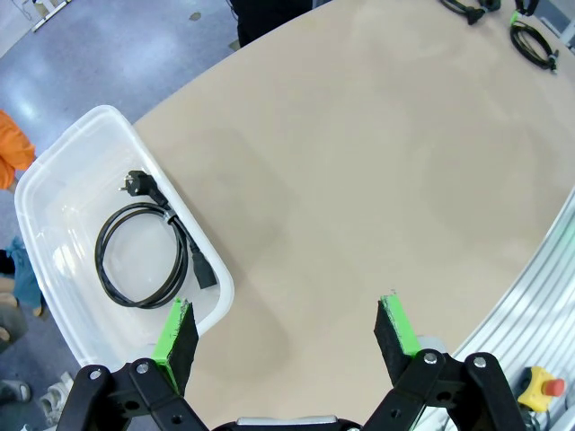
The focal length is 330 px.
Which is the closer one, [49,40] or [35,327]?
[35,327]

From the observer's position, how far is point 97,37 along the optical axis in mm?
1781

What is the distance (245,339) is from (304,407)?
12.1 cm

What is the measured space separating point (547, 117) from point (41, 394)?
2.280m

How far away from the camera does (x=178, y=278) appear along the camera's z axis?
1.329 feet

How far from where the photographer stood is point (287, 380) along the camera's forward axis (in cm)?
39.4

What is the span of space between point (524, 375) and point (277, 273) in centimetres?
56.8

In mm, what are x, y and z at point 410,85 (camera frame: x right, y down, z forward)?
(210, -231, 495)

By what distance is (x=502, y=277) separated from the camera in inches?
16.26

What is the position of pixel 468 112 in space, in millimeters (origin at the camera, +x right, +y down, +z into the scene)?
(313, -188, 481)

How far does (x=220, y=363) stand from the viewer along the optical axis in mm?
402

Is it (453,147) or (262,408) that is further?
(453,147)

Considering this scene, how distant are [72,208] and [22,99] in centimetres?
221.9

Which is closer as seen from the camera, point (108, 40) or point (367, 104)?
point (367, 104)

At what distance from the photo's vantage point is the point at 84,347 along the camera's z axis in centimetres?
31.0

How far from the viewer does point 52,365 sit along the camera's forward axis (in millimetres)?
1240

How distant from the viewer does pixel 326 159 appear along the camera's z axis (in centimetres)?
46.7
